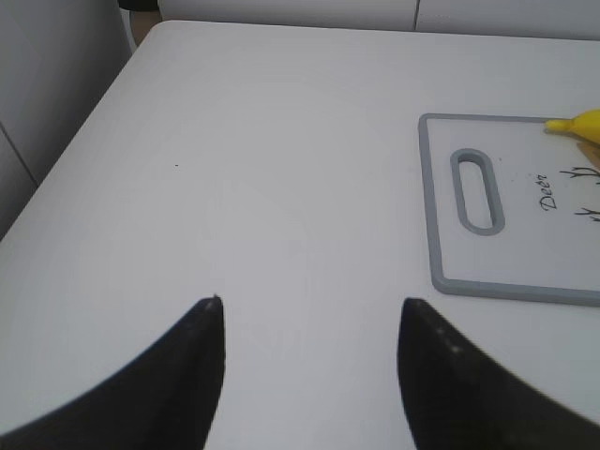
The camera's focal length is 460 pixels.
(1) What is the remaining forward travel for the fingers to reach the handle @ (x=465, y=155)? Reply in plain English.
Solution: The remaining forward travel before the fingers are even with the handle is 37.0 cm.
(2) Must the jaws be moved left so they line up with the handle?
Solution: no
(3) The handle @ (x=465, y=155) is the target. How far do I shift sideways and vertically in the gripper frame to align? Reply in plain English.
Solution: The sideways and vertical offset from the gripper's axis to the handle @ (x=465, y=155) is 16.5 cm to the right and 4.1 cm down.
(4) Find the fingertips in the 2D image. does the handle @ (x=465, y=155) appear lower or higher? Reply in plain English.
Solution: In the 2D image, the handle @ (x=465, y=155) appears higher than the fingertips.
